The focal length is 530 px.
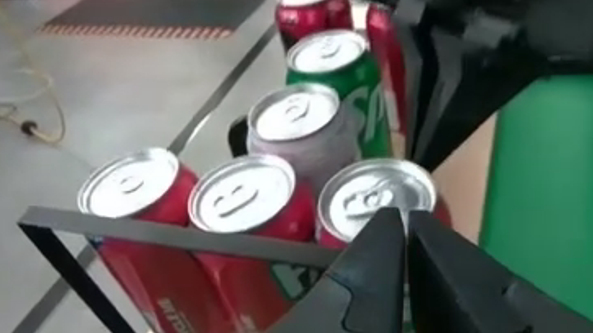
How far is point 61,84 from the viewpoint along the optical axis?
2.768 metres

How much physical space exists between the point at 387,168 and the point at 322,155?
2.00 inches

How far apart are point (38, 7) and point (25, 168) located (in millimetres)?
1941

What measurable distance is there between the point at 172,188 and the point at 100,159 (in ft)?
6.647

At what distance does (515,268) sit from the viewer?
1.254 ft

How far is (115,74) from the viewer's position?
2733 millimetres

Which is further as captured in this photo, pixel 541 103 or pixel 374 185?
pixel 541 103

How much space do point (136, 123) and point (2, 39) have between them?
166.3 cm

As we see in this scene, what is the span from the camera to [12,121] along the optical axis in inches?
102.19

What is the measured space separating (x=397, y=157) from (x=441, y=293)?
1.222 ft

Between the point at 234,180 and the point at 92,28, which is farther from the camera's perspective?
the point at 92,28

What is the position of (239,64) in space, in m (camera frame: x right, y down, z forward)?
(-0.260, -0.481, 2.510)

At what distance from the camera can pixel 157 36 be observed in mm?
2951

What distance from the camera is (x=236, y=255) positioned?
0.226m

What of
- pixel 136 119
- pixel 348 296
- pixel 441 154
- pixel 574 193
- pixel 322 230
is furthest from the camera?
pixel 136 119

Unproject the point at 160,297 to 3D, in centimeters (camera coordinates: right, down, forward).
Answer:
(-7.3, 7.2, 30.5)

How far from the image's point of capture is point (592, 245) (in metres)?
0.379

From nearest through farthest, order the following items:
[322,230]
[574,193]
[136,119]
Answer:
[322,230] → [574,193] → [136,119]

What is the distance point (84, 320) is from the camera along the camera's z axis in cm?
157.1

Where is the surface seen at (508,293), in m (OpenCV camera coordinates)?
(0.028, 0.016, 0.067)

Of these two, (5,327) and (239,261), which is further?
(5,327)

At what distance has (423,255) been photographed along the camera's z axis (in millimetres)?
84

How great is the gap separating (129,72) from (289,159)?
2578 millimetres
